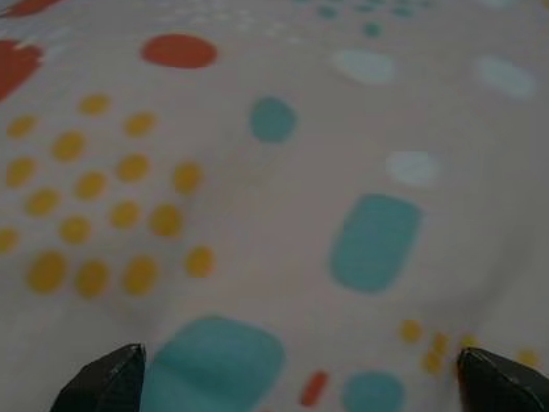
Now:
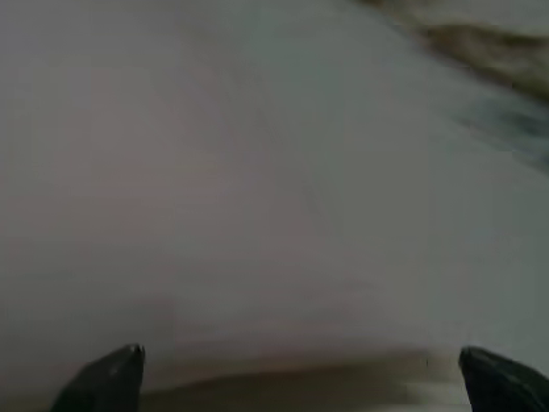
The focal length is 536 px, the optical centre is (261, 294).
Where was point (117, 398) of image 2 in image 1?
on the gripper
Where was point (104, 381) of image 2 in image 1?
on the gripper
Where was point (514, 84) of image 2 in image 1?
out of view
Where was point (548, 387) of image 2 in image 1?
on the gripper
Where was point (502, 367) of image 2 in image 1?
on the gripper
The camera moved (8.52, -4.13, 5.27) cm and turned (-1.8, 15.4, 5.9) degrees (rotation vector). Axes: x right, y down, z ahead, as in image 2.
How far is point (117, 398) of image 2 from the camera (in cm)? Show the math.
Same point in image 1: it moves with the camera, so can't triangulate
Depth by eye ≈ 9.3 cm
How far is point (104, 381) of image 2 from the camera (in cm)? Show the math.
Same point in image 1: it moves with the camera, so can't triangulate
Depth by eye ≈ 9.0 cm
